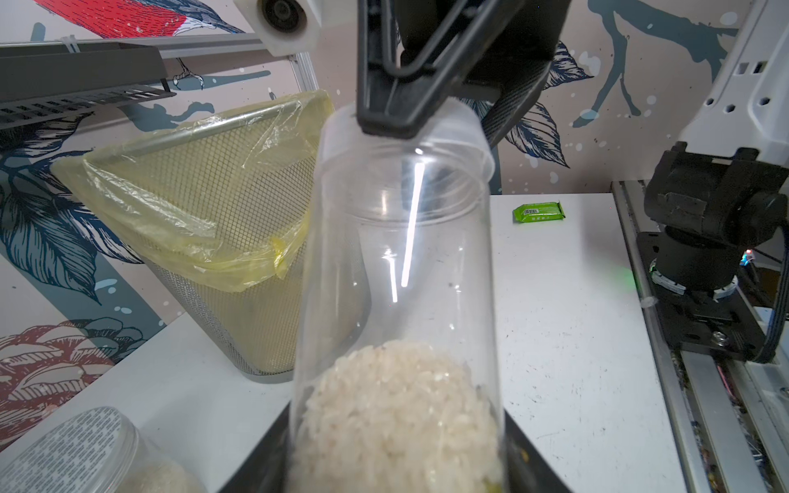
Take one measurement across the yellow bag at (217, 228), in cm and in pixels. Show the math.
Physical size ≈ 13.4 cm
Edges: (187, 123), (235, 291)
Apparent size = √((235 − 187)² + (291 − 123)²) = 175 px
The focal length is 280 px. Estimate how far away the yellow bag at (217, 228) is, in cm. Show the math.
Distance = focal length × physical size / apparent size = 280 × 13.4 / 175 = 21.4 cm
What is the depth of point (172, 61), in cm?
54.5
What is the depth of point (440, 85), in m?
0.063
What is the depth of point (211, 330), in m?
0.315
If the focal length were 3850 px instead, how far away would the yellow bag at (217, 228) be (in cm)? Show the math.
Distance = focal length × physical size / apparent size = 3850 × 13.4 / 175 = 294.8 cm
